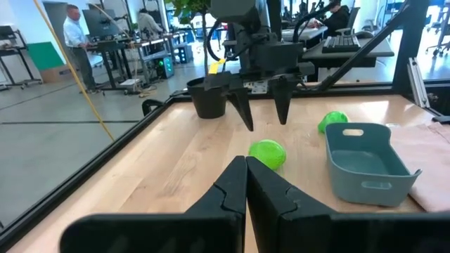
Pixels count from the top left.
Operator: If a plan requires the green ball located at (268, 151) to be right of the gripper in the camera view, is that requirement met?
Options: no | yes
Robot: yes
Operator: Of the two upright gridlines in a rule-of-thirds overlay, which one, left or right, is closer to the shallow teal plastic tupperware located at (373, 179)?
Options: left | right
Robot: right
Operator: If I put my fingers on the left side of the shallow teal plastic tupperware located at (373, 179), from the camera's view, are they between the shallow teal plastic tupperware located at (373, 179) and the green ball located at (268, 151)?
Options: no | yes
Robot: yes
